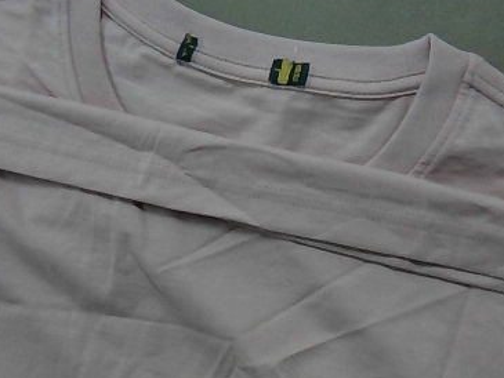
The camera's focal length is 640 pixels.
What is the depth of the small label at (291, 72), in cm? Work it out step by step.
Real span ≈ 1.6 cm
Endpoints: (271, 71), (307, 73)
Apparent span = √((307 − 271)² + (73 − 71)²) = 36 px
Distance = focal length × real span / apparent span = 640 × 1.6 / 36 = 28.4 cm
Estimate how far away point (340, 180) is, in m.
0.28
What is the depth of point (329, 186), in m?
0.28
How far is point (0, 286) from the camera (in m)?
0.31
